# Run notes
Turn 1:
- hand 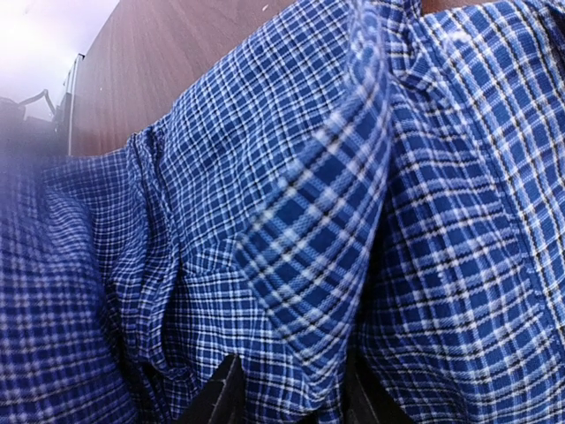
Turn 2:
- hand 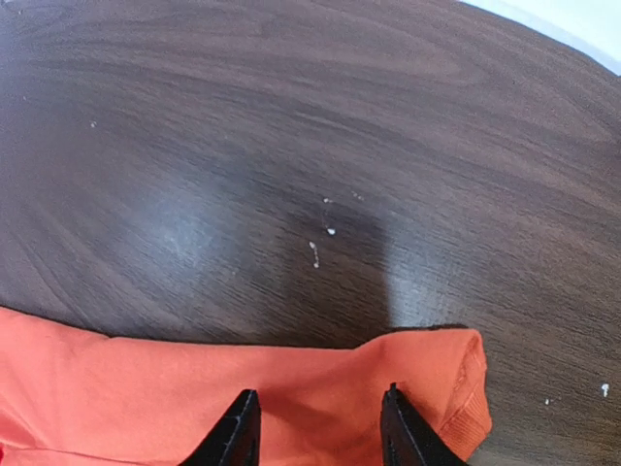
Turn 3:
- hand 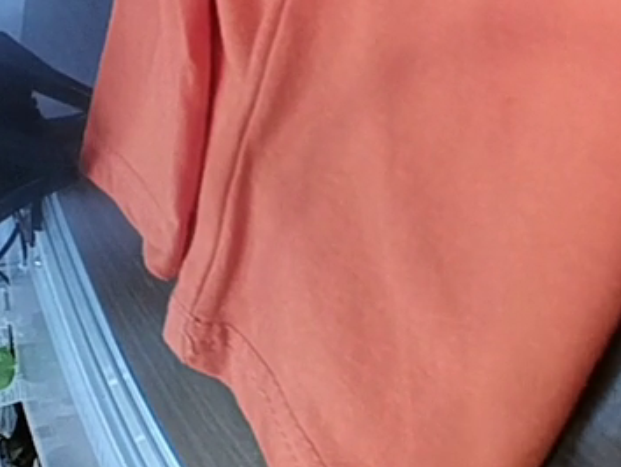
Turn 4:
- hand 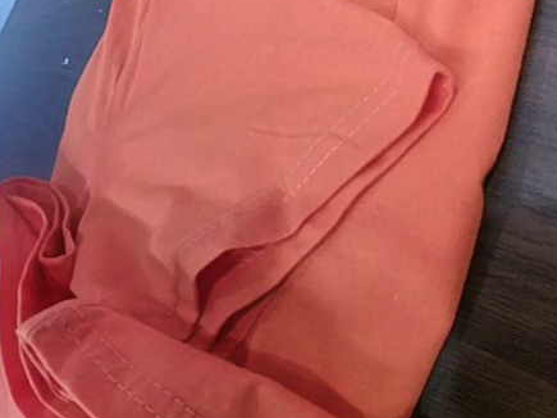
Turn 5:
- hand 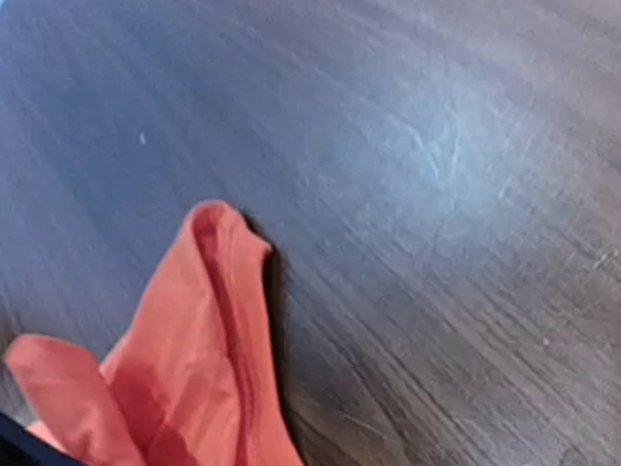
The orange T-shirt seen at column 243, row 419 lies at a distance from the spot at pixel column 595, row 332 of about 142 millimeters.
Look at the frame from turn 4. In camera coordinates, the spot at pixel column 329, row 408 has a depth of 111 millimeters.
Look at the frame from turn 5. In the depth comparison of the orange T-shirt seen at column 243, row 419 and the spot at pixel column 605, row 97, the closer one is the spot at pixel column 605, row 97.
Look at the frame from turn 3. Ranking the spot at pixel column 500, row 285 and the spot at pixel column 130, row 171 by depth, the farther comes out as the spot at pixel column 130, row 171.
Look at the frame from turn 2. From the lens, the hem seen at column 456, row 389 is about 84 millimeters away.
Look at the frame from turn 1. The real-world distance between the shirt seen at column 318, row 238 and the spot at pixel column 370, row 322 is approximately 38 millimeters.
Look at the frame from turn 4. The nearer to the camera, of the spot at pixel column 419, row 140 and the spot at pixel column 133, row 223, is the spot at pixel column 419, row 140.
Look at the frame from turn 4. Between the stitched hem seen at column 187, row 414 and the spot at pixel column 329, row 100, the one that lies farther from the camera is the spot at pixel column 329, row 100.
